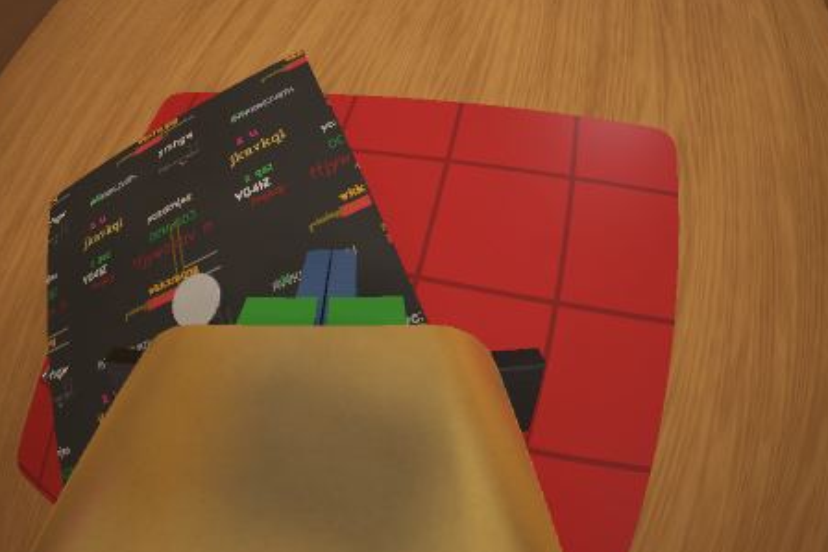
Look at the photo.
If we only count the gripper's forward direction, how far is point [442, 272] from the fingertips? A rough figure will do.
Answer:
Approx. 4 centimeters.
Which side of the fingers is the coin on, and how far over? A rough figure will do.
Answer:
5 centimeters left, more or less.
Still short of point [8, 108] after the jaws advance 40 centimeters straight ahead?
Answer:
no
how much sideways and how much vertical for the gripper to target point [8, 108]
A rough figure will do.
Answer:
Move the gripper 36 centimeters left and 4 centimeters up.
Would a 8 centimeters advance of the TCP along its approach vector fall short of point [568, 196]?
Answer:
no
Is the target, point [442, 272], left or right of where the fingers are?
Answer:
From what I can see, right.
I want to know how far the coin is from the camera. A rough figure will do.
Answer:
Roughly 16 centimeters from the viewpoint.
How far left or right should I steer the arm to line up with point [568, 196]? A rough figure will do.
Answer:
Just about 9 centimeters right.
